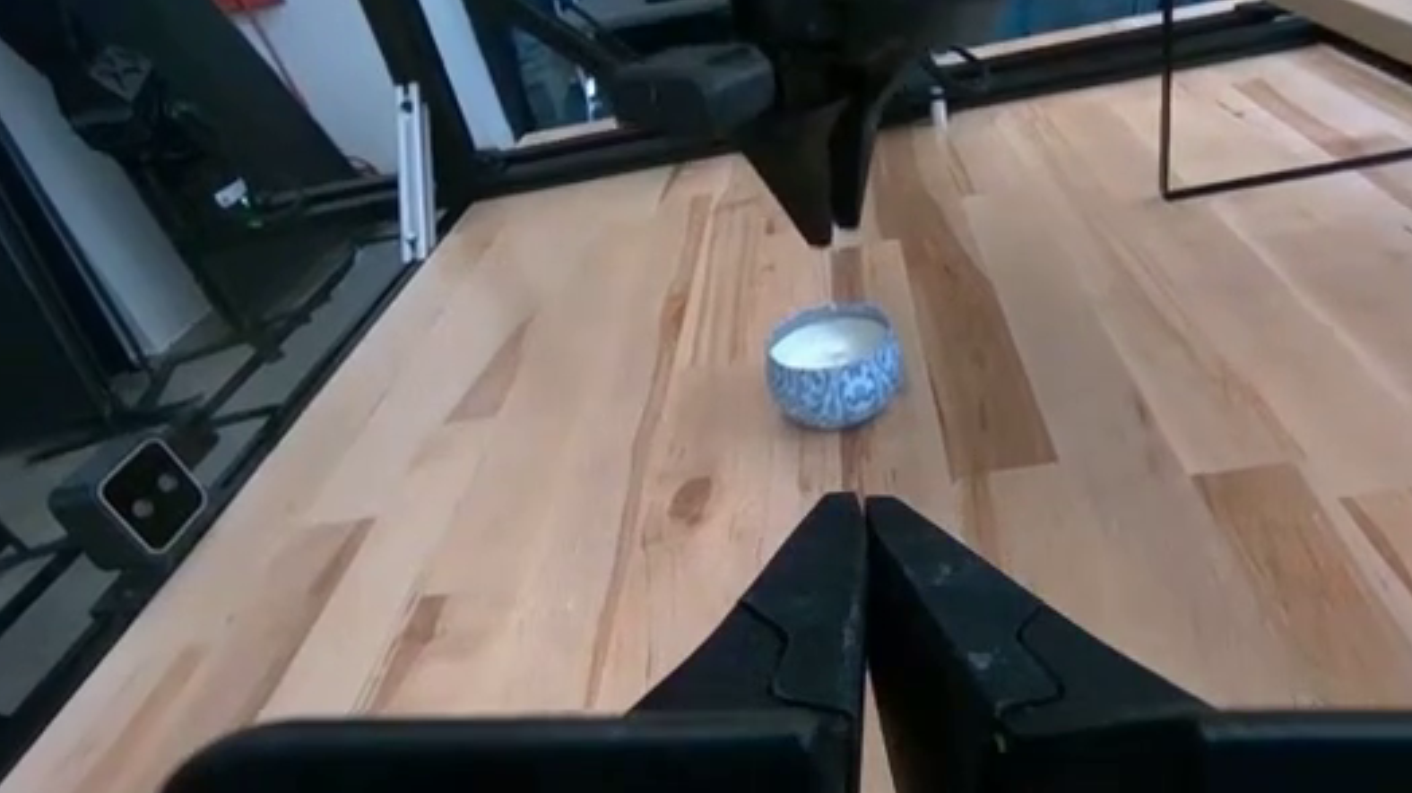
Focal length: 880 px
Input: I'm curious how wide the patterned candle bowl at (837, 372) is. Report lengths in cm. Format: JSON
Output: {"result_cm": 6.1}
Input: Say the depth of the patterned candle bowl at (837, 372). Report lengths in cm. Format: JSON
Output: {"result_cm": 37.9}
